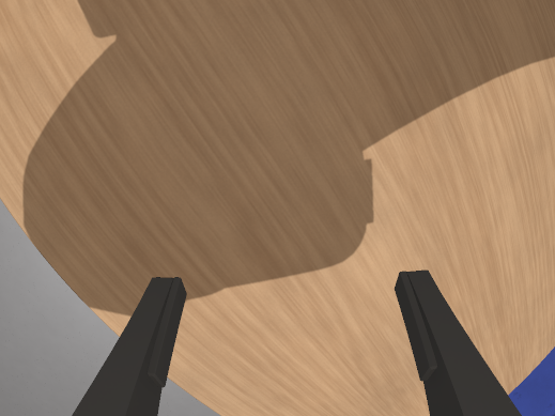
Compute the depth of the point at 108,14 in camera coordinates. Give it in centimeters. 8.5 centimeters
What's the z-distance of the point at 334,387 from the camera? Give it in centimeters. 15.4 centimeters
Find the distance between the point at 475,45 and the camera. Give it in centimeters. 11.5 centimeters
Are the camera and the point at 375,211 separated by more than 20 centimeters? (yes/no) no
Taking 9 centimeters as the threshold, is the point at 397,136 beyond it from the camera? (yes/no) yes
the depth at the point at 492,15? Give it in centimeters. 11.2 centimeters
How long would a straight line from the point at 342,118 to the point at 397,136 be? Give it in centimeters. 2.5 centimeters
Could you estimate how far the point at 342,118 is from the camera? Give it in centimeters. 11.3 centimeters
